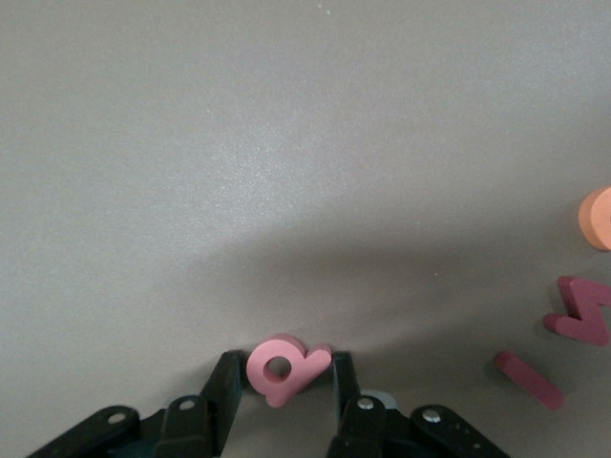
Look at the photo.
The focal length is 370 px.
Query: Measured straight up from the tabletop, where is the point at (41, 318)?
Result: roughly 0 inches
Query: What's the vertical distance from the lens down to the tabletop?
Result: roughly 6 inches
